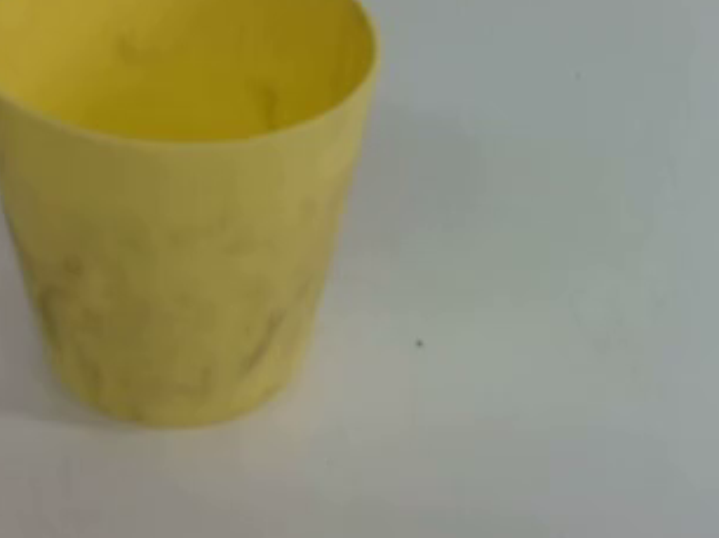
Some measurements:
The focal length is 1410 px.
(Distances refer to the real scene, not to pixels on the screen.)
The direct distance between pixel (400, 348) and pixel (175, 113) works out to 7.5 cm.
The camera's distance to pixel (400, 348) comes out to 33.3 cm.
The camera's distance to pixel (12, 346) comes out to 32.4 cm.
